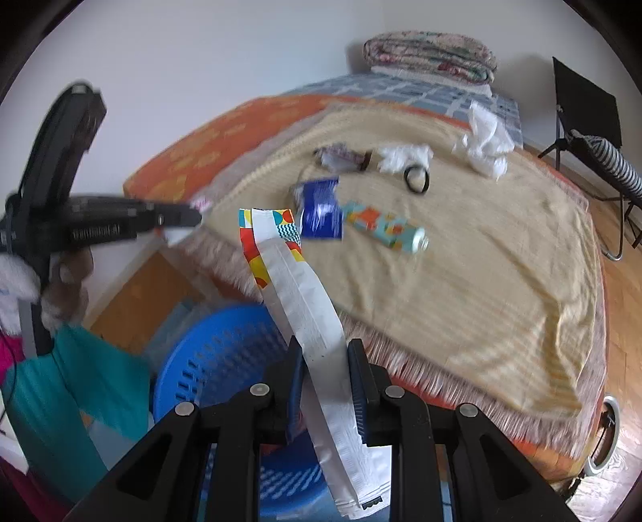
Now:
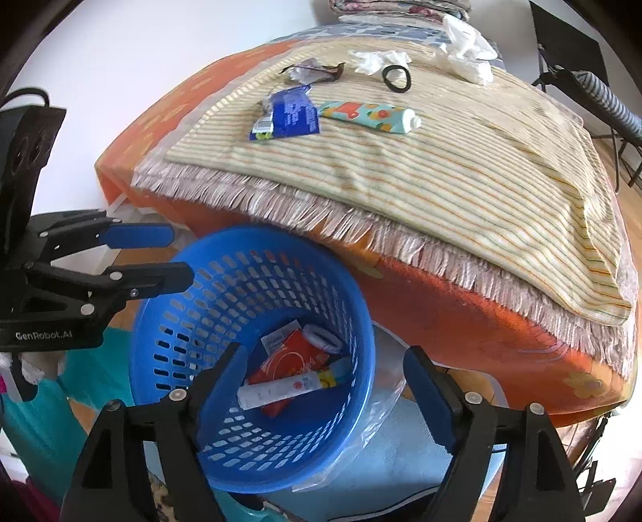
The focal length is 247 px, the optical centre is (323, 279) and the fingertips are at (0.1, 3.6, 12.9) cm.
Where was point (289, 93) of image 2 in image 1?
[318, 189]
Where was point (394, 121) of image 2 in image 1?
[405, 239]
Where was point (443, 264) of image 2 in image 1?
[419, 376]
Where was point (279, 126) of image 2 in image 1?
[307, 227]
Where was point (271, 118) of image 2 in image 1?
[301, 217]
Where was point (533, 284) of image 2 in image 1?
[488, 392]
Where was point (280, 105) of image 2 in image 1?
[310, 205]
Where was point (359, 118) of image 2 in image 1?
[377, 232]
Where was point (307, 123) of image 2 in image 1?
[332, 227]
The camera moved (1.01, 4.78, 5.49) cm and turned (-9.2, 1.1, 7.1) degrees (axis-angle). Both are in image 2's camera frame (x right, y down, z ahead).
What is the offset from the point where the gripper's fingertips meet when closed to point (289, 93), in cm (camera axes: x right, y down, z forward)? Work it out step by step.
Same point in image 1: (318, 189)
Lens distortion: too large to triangulate
Depth ≈ 19.9 cm
Right of the camera ≈ -3.5 cm
Down from the camera ≈ -19.0 cm
Offset = (right, down, depth) - fingertips = (-3.5, -19.0, 19.9) - (0.1, 3.6, 12.9) = (-3.6, -22.6, 7.0) cm
Between the fingers? no
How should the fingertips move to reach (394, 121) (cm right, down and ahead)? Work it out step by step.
Same point in image 1: (405, 239)
Lens distortion: too large to triangulate
Depth ≈ 17.5 cm
Right of the camera ≈ 6.1 cm
Down from the camera ≈ -13.6 cm
Offset = (right, down, depth) - fingertips = (6.1, -13.6, 17.5) - (0.1, 3.6, 12.9) = (6.0, -17.2, 4.6) cm
Between the fingers? no
